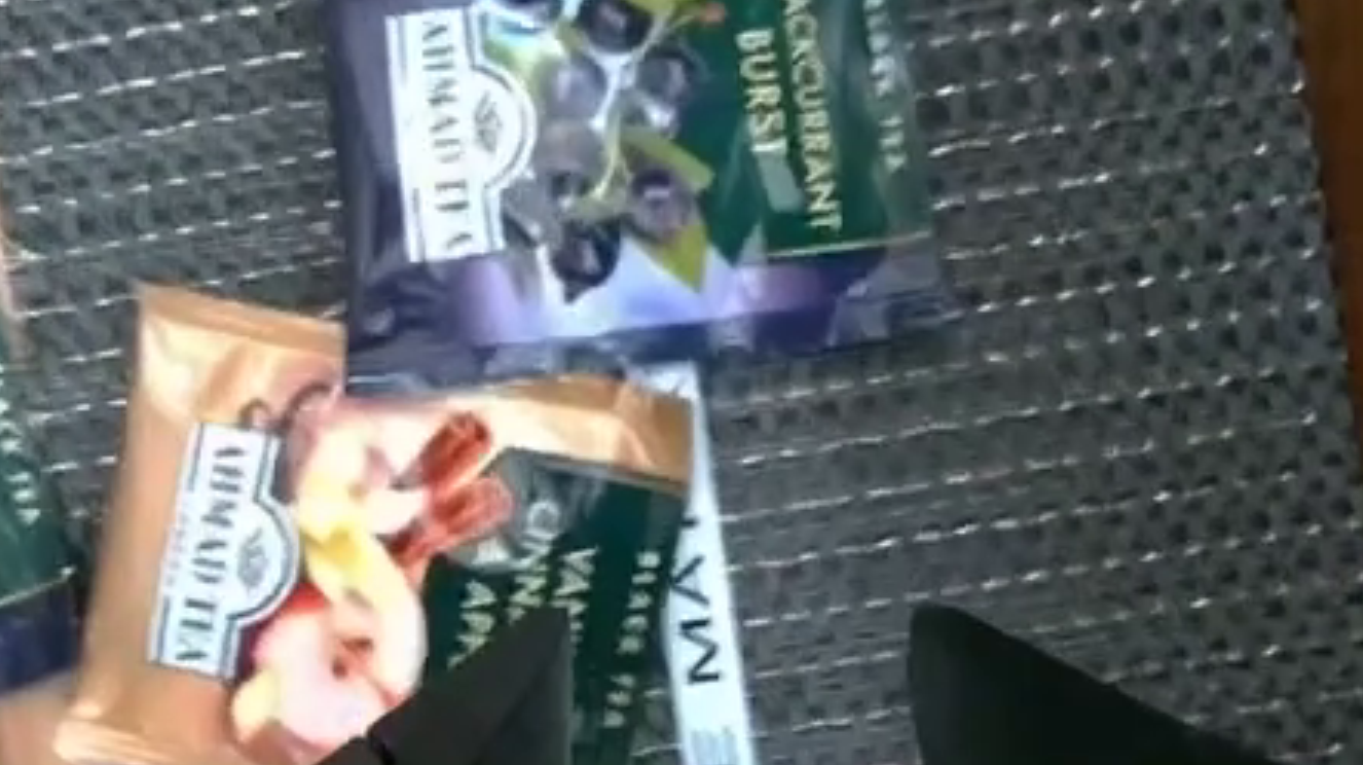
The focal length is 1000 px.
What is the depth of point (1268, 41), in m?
0.130
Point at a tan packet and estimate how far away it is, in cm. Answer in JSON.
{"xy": [383, 584], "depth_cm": 13.0}
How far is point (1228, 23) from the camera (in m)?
0.130
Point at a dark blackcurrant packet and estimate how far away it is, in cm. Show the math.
Position in the image: (642, 146)
Edge pixels: (339, 173), (913, 123)
Apparent span = √((913 - 339)² + (173 - 123)²) = 576 px
True span ≈ 7.6 cm
Distance = focal length · true span / apparent span = 1000 · 7.6 / 576 = 13.2 cm
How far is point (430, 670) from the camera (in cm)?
13.0
